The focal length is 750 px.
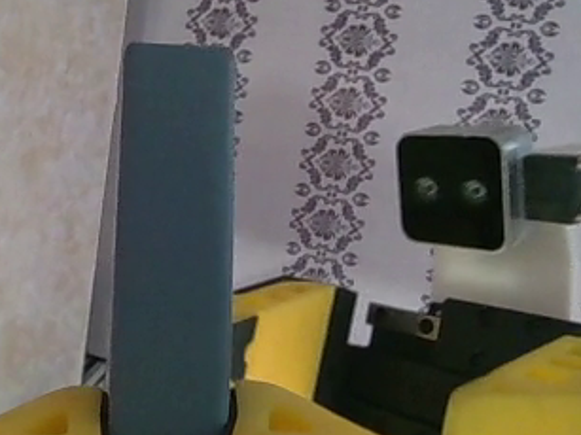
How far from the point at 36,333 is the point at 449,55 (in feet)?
1.453

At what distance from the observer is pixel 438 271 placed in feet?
0.960

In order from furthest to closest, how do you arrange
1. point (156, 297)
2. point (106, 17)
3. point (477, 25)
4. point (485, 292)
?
point (477, 25)
point (106, 17)
point (485, 292)
point (156, 297)

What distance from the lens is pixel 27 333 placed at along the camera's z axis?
57.2cm

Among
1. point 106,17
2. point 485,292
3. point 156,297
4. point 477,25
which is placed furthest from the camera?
point 477,25

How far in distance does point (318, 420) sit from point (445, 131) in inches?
8.06

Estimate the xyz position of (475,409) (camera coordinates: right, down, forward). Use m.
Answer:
(0.042, 0.045, 0.189)

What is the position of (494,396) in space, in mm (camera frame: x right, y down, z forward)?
(47, 41, 189)

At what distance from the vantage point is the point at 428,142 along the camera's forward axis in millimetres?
277

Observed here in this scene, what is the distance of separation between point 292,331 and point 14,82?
0.301m

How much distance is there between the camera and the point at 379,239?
0.749 m

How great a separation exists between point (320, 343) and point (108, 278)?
0.544m

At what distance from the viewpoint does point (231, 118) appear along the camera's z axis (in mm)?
87

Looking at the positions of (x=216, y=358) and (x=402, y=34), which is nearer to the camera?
(x=216, y=358)

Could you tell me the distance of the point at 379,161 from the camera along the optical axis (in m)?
0.735

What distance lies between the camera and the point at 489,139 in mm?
261

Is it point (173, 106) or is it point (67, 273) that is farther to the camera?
point (67, 273)

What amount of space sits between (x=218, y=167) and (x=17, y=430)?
1.41 inches

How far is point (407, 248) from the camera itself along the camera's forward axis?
0.747 m

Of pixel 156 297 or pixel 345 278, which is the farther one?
pixel 345 278

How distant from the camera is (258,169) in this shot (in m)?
0.750

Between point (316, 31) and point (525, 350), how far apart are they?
51.5 cm

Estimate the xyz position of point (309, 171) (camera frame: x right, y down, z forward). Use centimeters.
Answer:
(1.7, -4.6, 74.5)
